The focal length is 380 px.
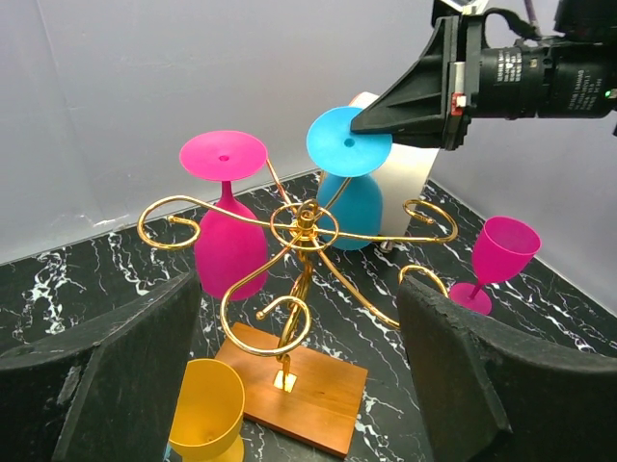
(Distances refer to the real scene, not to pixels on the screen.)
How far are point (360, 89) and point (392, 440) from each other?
0.735 meters

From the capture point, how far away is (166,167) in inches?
29.22

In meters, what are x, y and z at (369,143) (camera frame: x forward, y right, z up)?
(0.336, 0.061, 0.080)

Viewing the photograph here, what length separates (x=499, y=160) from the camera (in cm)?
82.4

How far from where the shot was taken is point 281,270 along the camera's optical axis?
0.690 meters

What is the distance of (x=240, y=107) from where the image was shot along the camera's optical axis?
0.755m

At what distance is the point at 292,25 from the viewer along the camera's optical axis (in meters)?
0.709

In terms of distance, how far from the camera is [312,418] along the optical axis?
486 millimetres

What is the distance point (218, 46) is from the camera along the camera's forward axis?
66.0 cm

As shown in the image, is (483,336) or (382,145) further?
(382,145)

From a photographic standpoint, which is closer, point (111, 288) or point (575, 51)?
point (575, 51)

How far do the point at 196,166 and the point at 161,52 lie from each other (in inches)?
16.23

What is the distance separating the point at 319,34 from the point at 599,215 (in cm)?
63.4

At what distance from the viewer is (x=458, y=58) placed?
1.046 ft

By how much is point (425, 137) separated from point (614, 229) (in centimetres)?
57.5

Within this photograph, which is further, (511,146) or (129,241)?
(511,146)

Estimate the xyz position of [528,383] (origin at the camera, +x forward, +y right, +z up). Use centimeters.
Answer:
(6.2, 3.8, -2.5)

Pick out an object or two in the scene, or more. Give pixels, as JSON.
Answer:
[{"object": "blue wine glass", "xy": [352, 206]}, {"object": "wine glass rack", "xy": [306, 226]}]
